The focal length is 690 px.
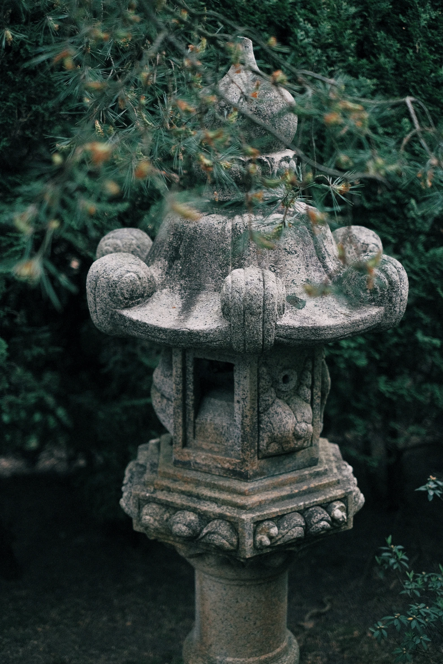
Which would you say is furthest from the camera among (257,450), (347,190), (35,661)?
(35,661)

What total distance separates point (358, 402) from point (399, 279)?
2093 mm

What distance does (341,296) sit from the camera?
2.77 m

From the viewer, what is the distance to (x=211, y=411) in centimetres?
306

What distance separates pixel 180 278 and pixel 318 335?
66cm

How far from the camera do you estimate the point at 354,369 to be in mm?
4672

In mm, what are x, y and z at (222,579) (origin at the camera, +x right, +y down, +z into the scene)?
(7, 1160, 3221)

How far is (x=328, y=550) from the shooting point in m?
5.07

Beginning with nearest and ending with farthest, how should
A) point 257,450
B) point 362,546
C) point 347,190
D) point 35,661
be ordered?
point 347,190 → point 257,450 → point 35,661 → point 362,546

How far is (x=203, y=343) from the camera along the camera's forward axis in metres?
2.65

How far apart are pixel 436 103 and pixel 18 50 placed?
8.04 feet

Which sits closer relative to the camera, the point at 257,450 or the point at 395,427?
the point at 257,450

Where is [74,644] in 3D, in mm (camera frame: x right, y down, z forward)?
(-895, 1909, 4203)

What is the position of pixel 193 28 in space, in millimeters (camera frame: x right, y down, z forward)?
(-100, -1071, 2432)

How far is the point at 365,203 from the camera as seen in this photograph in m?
4.25

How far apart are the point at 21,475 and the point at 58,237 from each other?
245 cm

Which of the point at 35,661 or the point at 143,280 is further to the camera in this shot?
the point at 35,661

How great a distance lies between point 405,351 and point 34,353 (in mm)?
2433

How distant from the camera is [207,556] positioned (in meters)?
3.10

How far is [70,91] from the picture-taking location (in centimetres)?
283

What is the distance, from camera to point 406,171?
2.93 metres

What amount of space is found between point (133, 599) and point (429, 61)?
3900 millimetres

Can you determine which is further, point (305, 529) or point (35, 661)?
point (35, 661)
